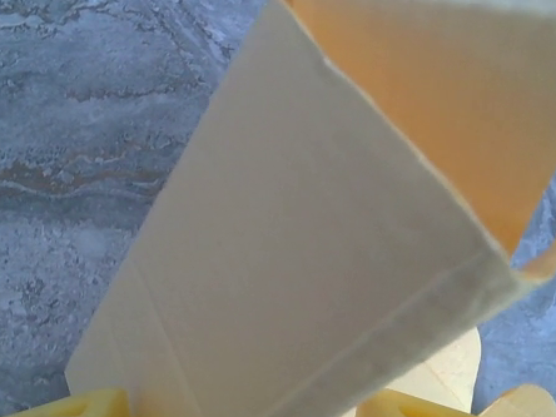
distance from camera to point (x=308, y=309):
7 centimetres
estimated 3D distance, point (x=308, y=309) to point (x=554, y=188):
50 centimetres
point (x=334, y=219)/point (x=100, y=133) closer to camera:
point (x=334, y=219)
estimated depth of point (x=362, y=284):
6 centimetres
